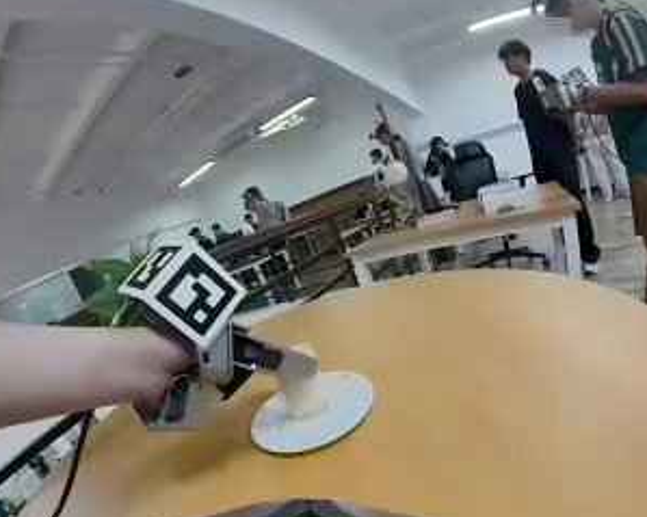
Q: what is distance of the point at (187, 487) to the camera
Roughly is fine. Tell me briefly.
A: Depth: 0.3 meters.
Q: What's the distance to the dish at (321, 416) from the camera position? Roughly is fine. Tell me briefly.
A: 0.3 meters.
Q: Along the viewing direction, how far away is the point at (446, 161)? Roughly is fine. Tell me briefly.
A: I'd say 2.9 meters.
